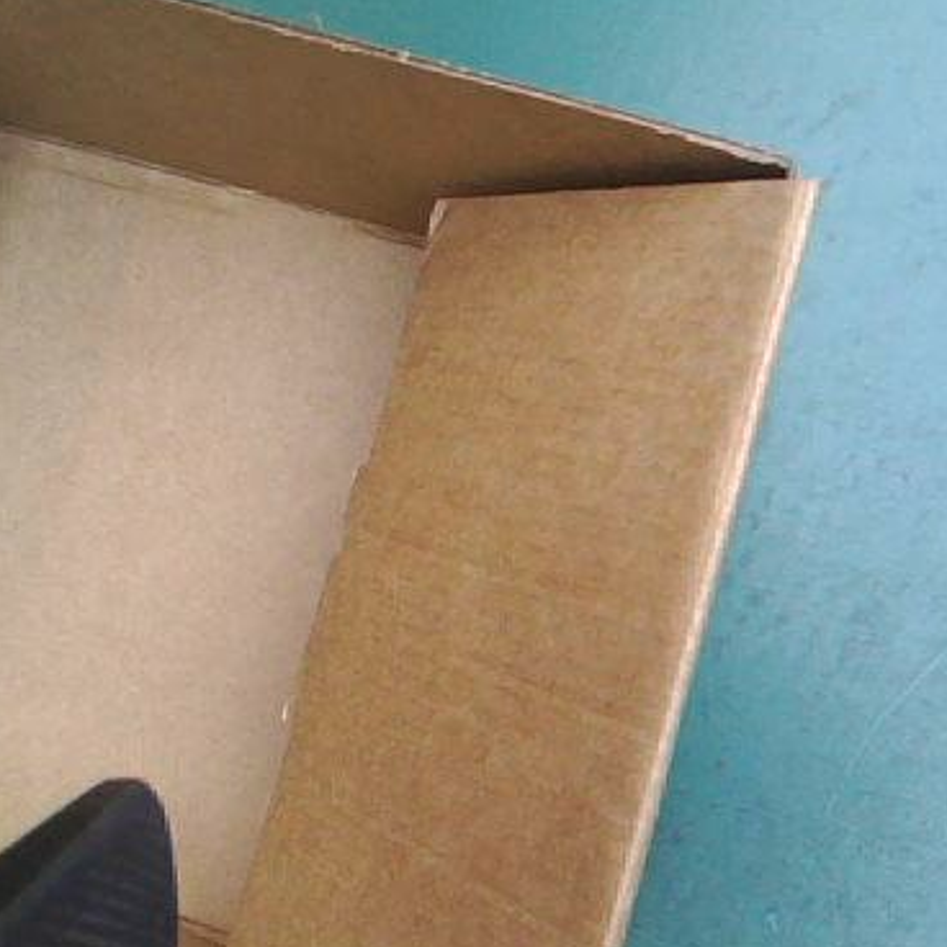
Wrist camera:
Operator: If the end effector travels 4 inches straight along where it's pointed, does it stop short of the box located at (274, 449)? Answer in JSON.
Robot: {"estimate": true}
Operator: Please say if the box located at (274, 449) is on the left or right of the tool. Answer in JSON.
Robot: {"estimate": "left"}
